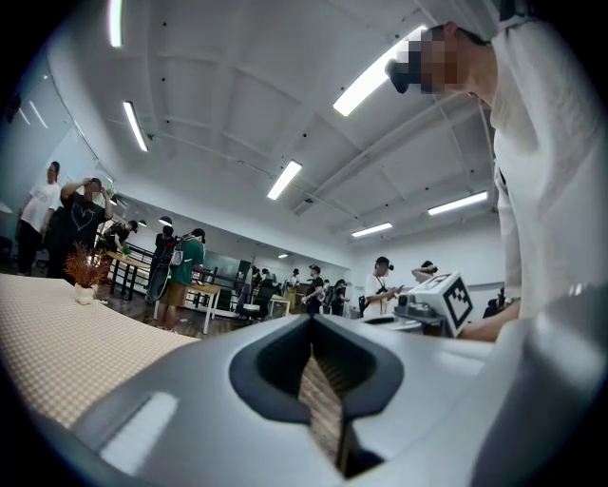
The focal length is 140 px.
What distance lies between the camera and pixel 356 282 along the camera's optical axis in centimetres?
491.7

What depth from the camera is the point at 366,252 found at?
5.017m

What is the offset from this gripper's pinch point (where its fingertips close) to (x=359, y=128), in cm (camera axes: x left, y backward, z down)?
(-84.6, -179.1, -190.6)

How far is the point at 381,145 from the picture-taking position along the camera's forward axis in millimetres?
2009

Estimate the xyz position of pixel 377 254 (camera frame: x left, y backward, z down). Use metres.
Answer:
(-2.436, -4.656, 0.410)

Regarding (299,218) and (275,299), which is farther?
(299,218)

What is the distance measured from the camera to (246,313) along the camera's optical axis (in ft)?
7.657

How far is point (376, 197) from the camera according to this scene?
3277mm

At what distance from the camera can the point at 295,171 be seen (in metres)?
2.106

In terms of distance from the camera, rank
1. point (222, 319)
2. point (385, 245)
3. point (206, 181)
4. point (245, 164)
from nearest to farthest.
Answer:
point (245, 164)
point (222, 319)
point (206, 181)
point (385, 245)

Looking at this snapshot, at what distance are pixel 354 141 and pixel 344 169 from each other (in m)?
0.596

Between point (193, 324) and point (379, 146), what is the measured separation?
14.800ft

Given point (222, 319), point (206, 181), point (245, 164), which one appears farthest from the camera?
point (206, 181)

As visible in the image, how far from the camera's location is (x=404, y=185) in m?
2.678

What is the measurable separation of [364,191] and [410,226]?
1.847 meters

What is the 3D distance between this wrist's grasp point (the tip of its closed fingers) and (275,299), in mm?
3641

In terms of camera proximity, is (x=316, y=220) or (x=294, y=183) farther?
(x=316, y=220)

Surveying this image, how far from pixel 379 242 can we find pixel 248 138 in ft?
16.034

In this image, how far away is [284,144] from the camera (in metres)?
2.499

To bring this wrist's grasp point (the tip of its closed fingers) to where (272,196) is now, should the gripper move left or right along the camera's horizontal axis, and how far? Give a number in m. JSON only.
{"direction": "left", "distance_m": 0.727}

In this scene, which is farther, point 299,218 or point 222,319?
point 299,218

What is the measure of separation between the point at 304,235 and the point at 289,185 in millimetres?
1638

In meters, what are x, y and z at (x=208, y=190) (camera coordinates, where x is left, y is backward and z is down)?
(2.612, -3.254, -1.378)

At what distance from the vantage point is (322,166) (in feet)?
9.445

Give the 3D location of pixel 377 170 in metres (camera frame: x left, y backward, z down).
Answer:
(-1.434, -2.572, -1.462)

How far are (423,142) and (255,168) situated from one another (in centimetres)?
293.6

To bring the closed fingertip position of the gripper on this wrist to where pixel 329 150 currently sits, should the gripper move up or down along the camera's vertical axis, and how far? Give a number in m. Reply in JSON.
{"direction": "up", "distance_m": 1.827}
